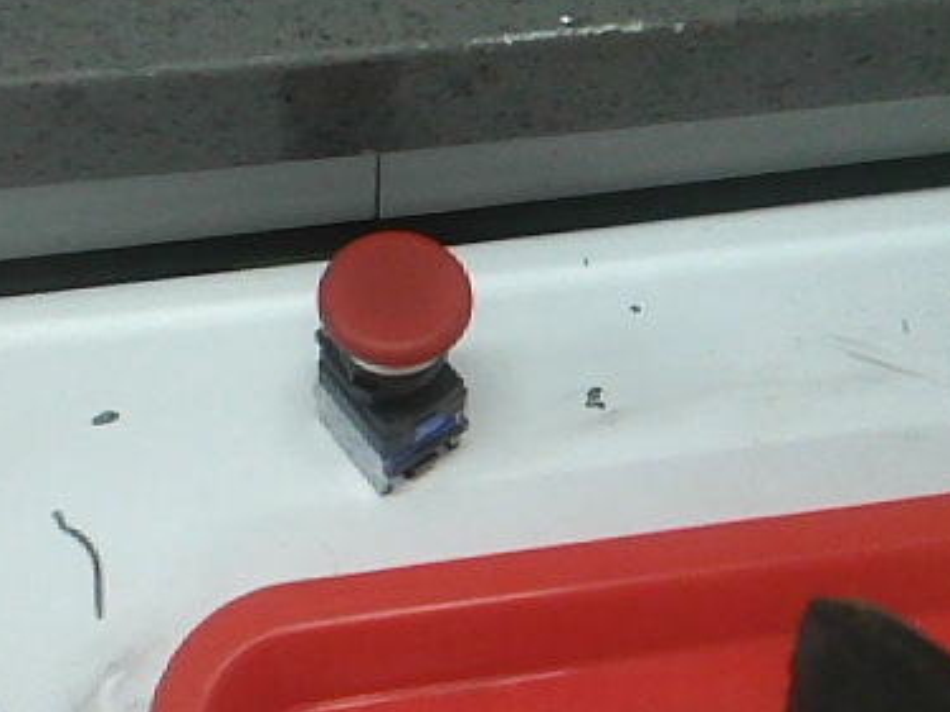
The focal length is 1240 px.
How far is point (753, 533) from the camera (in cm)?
31.6
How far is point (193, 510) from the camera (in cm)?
35.2
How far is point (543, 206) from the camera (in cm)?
41.1
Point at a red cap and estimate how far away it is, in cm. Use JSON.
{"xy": [393, 292], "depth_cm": 30.2}
